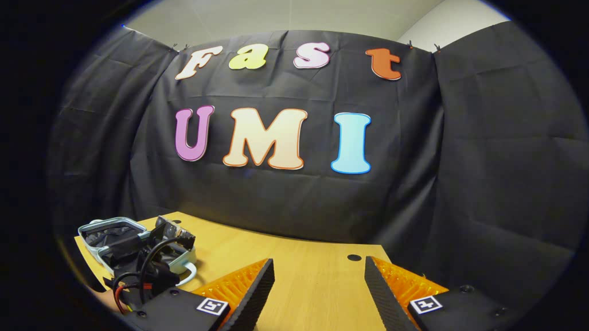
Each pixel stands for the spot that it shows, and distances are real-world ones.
The direct distance between pixel 279,206 and pixel 305,212 works out to 4.8 inches.
The vector from pixel 338,80 to pixel 357,144 has a length of 15.6 inches.
Along the camera's viewing axis, pixel 305,212 is 31.7 inches out.
Relative to the camera, pixel 401,241 sits at a depth of 29.1 inches.
The Euclidean distance from pixel 336,148 to pixel 303,190 measures 10.3 inches.
Pixel 357,144 appears at a camera distance of 31.2 inches.
The camera is separated from pixel 279,206 by 32.4 inches.
